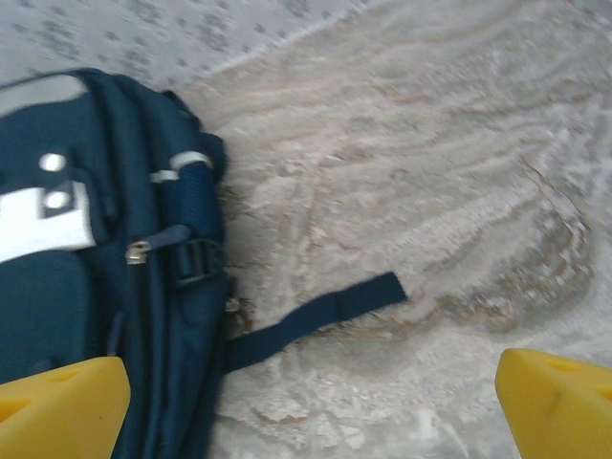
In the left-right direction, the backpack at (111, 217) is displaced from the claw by 6 inches to the left.
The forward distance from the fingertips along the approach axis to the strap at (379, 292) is 6 inches.
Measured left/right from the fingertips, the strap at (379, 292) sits 2 inches to the right.
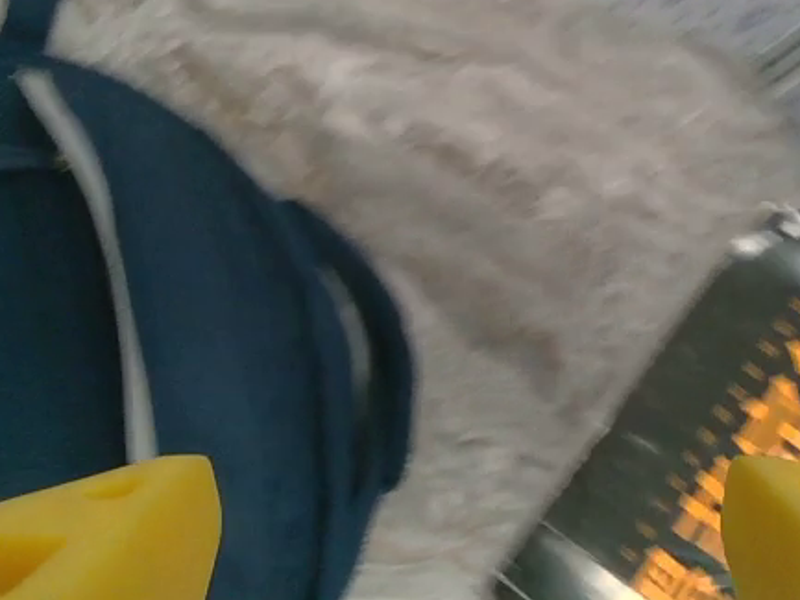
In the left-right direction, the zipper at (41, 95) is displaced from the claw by 6 inches to the left.
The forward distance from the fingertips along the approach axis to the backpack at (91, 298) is 6 inches.
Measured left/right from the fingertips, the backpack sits 5 inches to the left.
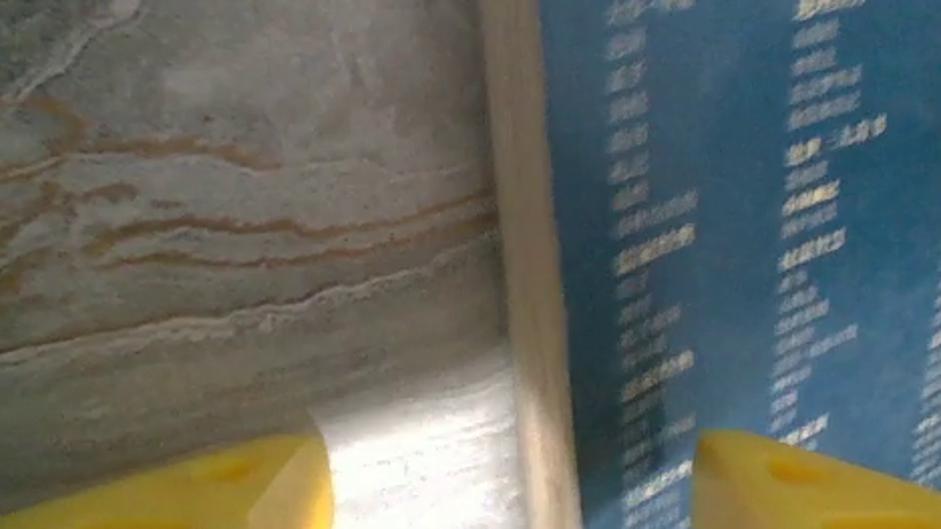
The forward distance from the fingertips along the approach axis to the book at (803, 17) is 1 inch.
